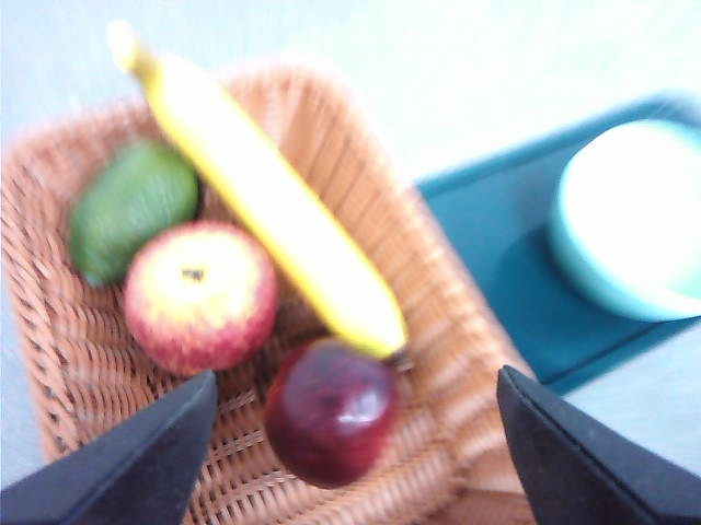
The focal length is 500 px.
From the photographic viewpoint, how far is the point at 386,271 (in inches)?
10.95

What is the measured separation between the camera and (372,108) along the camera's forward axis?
38.1 centimetres

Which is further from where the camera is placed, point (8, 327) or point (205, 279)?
point (8, 327)

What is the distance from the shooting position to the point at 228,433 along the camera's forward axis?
10.12 inches

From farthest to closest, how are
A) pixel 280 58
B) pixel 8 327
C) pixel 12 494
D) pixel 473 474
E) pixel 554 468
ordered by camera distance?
pixel 280 58 > pixel 8 327 > pixel 473 474 > pixel 554 468 > pixel 12 494

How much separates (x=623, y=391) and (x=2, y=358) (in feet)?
1.164

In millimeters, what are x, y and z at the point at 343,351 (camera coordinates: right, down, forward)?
(-7, 40, 222)

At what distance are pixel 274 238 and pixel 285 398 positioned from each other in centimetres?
8.6

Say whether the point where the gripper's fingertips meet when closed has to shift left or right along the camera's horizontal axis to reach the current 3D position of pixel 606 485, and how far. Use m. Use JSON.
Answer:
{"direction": "right", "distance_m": 0.037}

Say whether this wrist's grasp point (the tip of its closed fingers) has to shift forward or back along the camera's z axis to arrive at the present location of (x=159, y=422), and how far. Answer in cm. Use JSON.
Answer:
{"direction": "back", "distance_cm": 2.8}

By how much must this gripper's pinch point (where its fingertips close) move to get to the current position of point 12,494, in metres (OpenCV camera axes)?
(-0.052, 0.004, -0.051)

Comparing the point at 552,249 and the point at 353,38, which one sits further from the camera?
the point at 353,38

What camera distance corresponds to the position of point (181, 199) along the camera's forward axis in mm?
263

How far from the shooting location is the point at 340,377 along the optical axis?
0.692 ft

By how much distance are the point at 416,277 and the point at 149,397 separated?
151 millimetres

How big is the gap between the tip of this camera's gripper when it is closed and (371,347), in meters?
0.124

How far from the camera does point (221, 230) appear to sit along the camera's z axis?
237 mm

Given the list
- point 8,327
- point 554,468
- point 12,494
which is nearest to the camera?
point 12,494

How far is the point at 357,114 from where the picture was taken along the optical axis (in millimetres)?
285

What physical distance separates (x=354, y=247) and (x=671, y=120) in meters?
0.292

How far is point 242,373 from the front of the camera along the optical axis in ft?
0.891

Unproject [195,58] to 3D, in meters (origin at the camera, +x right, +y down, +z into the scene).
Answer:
(-0.127, -0.160, 0.390)

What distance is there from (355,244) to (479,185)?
113mm

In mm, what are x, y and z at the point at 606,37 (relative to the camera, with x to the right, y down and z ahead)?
(219, -200, 442)

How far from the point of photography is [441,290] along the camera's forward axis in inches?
9.77

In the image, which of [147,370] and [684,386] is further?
[684,386]

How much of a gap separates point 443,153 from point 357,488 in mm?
234
